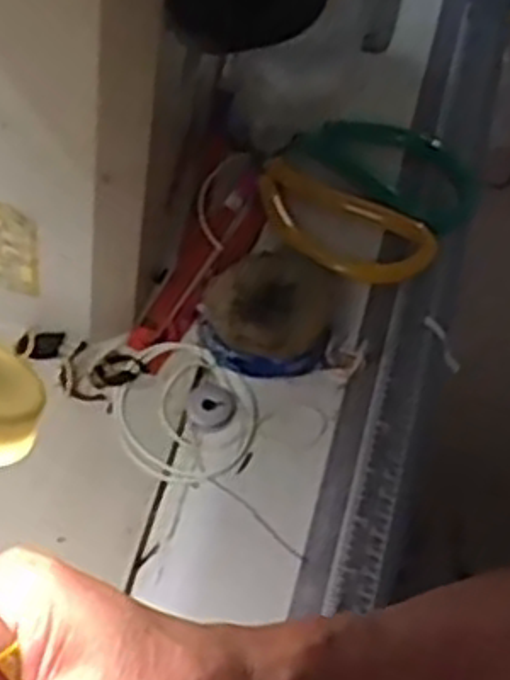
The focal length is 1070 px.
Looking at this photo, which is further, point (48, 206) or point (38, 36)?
point (48, 206)

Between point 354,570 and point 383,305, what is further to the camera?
point 383,305

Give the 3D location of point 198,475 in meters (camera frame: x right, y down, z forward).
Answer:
(-0.026, 0.061, 0.479)

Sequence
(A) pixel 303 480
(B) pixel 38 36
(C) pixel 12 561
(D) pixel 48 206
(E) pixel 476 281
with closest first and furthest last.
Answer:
(C) pixel 12 561 → (B) pixel 38 36 → (D) pixel 48 206 → (A) pixel 303 480 → (E) pixel 476 281

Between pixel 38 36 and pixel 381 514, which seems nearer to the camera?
pixel 38 36

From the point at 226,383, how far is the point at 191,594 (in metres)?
0.105

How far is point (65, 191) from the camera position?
415mm

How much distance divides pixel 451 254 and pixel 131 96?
217 mm

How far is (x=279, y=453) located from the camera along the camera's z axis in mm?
487

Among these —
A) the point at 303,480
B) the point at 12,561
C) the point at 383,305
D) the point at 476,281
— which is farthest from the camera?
the point at 476,281

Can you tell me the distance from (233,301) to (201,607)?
145 millimetres

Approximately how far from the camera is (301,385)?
50.6 centimetres

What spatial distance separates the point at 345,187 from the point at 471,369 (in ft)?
3.701

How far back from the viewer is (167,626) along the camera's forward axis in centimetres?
26.9

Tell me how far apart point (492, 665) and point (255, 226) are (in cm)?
28.1

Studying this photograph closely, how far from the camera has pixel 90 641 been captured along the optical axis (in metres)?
0.253

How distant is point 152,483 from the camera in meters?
0.476

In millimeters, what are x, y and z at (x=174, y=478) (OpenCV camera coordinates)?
(-36, 63, 478)

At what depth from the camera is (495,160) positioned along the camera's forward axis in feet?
5.138

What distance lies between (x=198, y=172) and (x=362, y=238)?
3.69 inches

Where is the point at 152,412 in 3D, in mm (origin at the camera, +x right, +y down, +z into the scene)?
(-48, 33, 490)

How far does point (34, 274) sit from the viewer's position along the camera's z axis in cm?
46.7

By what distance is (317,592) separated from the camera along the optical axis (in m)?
0.450
